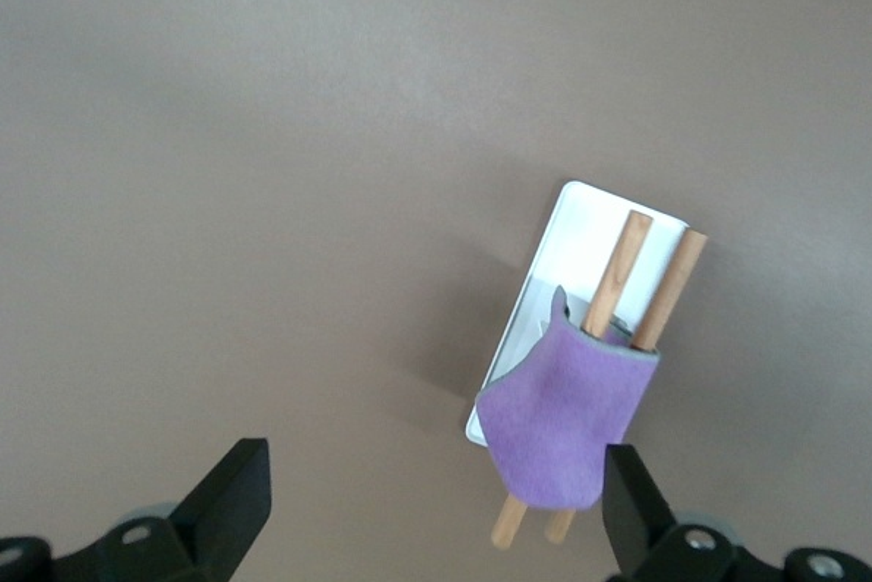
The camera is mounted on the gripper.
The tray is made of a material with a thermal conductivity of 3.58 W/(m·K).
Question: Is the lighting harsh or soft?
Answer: The lighting is soft, with diffuse shadows around the objects.

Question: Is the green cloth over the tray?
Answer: The cloth is purple, not green.

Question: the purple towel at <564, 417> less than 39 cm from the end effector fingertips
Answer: Yes.

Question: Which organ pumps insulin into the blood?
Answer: The pancreas

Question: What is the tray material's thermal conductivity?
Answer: The tray material's thermal conductivity is 3.58 W/(m·K).

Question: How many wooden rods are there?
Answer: There are two wooden rods.

